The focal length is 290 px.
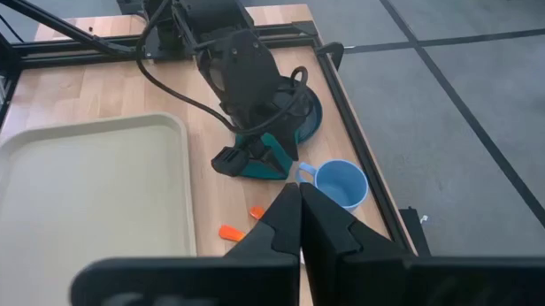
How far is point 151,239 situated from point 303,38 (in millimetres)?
610

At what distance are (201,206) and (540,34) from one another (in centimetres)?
320.8

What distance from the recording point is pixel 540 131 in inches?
72.26

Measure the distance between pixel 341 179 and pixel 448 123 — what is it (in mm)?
1649

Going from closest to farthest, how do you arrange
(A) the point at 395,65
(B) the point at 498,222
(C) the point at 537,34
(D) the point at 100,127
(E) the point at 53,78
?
(D) the point at 100,127 → (E) the point at 53,78 → (B) the point at 498,222 → (A) the point at 395,65 → (C) the point at 537,34

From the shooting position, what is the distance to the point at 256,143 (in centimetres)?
39.2

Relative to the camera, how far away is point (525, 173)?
1.649 meters

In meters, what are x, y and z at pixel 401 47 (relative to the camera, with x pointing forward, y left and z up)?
(2.167, -0.983, 0.808)

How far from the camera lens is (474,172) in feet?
5.326

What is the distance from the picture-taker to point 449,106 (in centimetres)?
188.1

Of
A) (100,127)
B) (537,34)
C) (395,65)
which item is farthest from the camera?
(537,34)

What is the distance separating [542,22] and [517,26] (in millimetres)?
259

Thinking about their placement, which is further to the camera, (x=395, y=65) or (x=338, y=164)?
(x=395, y=65)

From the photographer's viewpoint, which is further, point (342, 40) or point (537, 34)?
point (537, 34)

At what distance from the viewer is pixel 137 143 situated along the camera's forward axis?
576 mm

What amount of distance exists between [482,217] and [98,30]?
184.6cm

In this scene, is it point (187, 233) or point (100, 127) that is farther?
point (100, 127)

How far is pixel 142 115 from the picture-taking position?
0.593 meters

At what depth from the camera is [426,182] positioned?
5.125 ft

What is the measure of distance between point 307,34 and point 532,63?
2.403m

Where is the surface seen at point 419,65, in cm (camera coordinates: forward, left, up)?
(207.3, -107.6, 63.7)

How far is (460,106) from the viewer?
188.8 centimetres

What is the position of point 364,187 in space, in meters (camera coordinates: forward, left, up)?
(0.466, -0.149, -0.055)
